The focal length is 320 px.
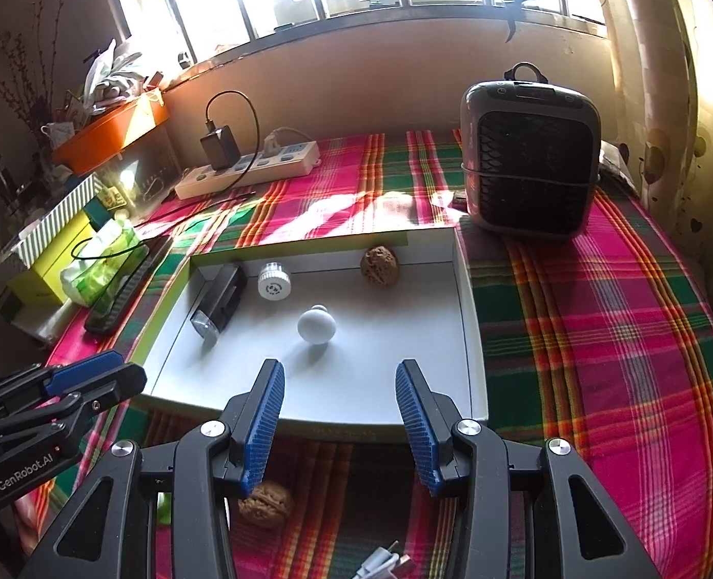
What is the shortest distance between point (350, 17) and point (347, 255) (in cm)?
42.8

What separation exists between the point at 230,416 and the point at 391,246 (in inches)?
7.30

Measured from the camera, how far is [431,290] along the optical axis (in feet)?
0.758

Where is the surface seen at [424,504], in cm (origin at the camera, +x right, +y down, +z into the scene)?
(3.7, 11.2, 13.5)

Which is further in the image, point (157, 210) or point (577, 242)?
point (157, 210)

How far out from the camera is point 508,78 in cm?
20.5

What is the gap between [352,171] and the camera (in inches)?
15.79

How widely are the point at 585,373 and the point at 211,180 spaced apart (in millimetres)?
525

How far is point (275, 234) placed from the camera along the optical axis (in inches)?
12.75

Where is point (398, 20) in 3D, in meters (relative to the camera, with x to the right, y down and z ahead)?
(0.074, -0.425, 0.361)

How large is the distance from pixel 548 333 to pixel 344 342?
144mm

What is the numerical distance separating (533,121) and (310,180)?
11.68 inches

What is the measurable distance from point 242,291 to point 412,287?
143mm

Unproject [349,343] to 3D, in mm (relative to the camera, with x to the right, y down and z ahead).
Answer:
(-5, 37, 214)

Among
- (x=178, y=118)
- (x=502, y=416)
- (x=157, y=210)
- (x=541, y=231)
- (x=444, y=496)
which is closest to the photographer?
(x=444, y=496)

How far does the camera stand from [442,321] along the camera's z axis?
211mm

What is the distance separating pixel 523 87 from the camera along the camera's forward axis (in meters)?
0.171

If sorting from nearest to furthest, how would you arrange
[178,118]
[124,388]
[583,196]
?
1. [124,388]
2. [583,196]
3. [178,118]

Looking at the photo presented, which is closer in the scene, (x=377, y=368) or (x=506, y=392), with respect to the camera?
(x=506, y=392)

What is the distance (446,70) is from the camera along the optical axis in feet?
1.334

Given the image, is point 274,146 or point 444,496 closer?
point 444,496

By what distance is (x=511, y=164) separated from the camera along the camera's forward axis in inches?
8.09

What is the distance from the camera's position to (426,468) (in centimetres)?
7.4
